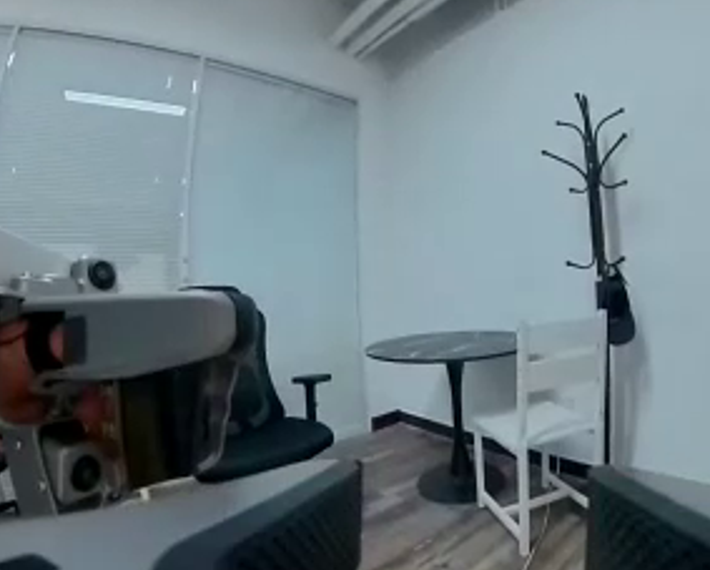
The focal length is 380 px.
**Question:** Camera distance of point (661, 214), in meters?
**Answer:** roughly 1.11 m

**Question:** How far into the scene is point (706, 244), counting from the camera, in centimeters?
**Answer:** roughly 96 cm

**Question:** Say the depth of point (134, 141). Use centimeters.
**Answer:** roughly 198 cm

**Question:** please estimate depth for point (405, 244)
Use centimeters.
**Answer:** roughly 246 cm

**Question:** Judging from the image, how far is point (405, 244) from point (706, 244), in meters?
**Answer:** roughly 1.76 m

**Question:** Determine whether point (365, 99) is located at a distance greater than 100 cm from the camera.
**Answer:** yes

